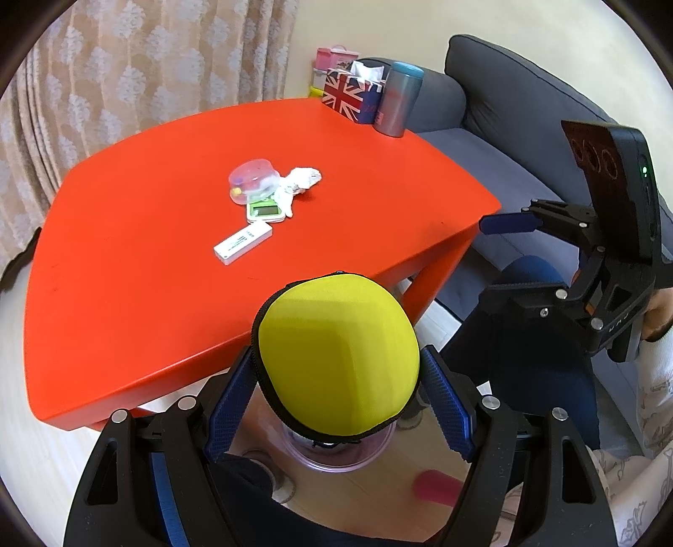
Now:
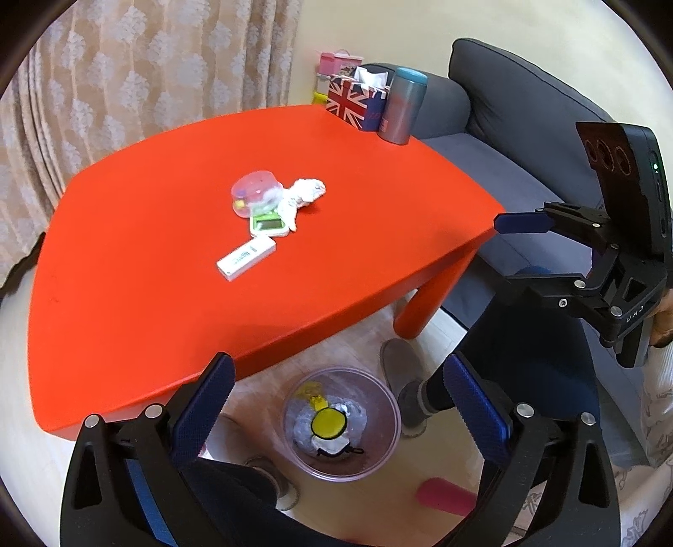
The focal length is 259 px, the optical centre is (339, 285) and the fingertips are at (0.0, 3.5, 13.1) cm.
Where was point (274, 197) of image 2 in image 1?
[270, 184]
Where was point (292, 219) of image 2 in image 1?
[288, 205]
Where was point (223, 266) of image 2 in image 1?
[220, 250]
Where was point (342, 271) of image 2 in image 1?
[337, 255]
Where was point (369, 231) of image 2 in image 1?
[364, 218]
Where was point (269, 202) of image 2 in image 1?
[266, 189]
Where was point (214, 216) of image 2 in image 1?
[211, 204]
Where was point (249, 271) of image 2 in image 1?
[245, 255]
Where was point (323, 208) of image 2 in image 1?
[319, 196]
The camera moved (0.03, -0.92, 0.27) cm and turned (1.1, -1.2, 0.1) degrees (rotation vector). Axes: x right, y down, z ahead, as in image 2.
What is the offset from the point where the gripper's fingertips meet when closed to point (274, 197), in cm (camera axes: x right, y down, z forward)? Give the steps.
Match in image 1: (270, 184)
Lens distortion: small
Corrected for the turn = (270, 184) rotated by (-1.1, 1.2, -0.1) degrees = (276, 190)
Parallax in y = 190 − 197 = -7 px, too small to triangulate
Estimated depth ≈ 25.7 cm
Right of the camera ≈ -6.9 cm
Down from the camera ≈ -9.3 cm
Offset = (right, down, depth) − fingertips = (-6.9, -9.3, 25.7) − (0.0, 3.5, 13.1) = (-6.9, -12.8, 12.6) cm
If I closed now, would that point be between the fingertips? no
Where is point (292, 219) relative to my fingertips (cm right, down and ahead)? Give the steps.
Match in image 1: (288, 205)
Lens distortion: small
Corrected for the turn = (288, 205) rotated by (-1.1, 1.2, -0.1) degrees = (294, 211)
Parallax in y = 211 − 219 = -8 px, too small to triangulate
Estimated depth ≈ 25.8 cm
Right of the camera ≈ -4.9 cm
Down from the camera ≈ -6.8 cm
Offset = (right, down, depth) − fingertips = (-4.9, -6.8, 25.8) − (0.0, 3.5, 13.1) = (-4.9, -10.3, 12.7) cm
If I closed now, would that point be between the fingertips? no
